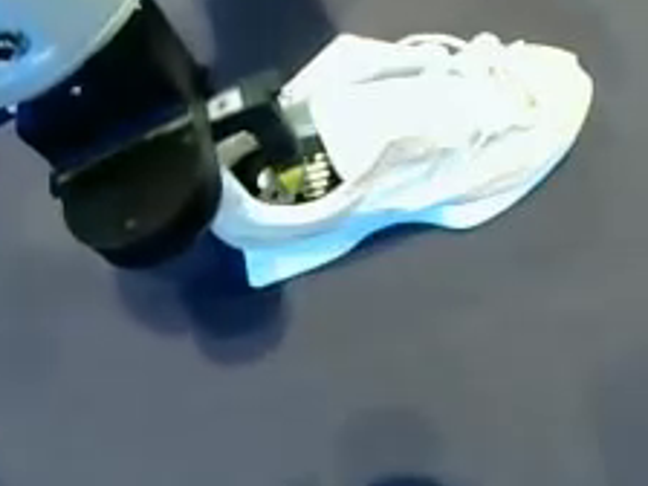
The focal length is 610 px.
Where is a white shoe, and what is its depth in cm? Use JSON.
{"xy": [438, 128], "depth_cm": 36.3}
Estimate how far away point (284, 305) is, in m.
0.421
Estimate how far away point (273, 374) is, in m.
0.410
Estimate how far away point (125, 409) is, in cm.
40.8
